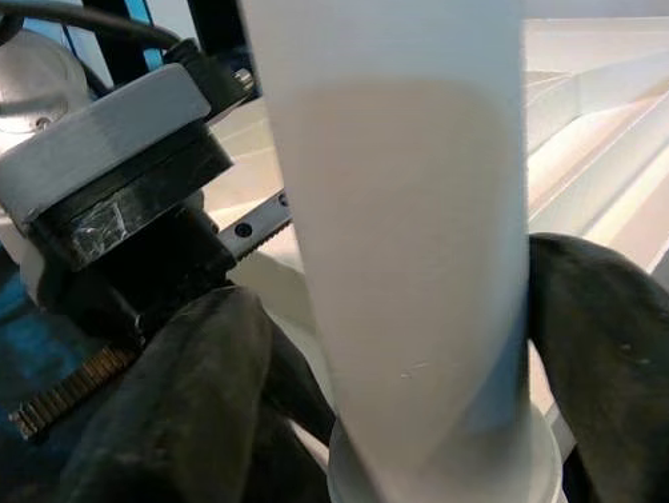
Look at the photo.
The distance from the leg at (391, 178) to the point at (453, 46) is 1.8 centimeters.
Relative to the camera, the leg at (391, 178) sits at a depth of 6.9 centimeters.
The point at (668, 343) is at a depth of 6.2 centimeters.
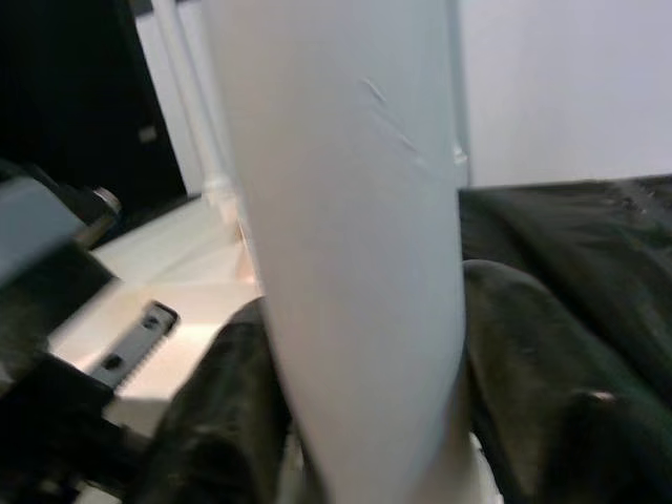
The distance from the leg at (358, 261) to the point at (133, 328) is 12.8 centimeters.
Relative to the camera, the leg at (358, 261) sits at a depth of 5.9 centimeters.
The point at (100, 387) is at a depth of 12.6 centimeters.
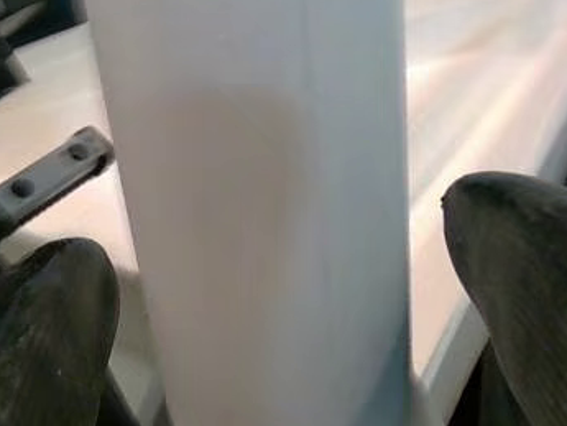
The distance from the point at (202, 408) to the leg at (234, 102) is 4.6 centimeters.
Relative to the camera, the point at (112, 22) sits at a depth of 7.5 centimeters.
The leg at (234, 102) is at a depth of 7.9 centimeters.
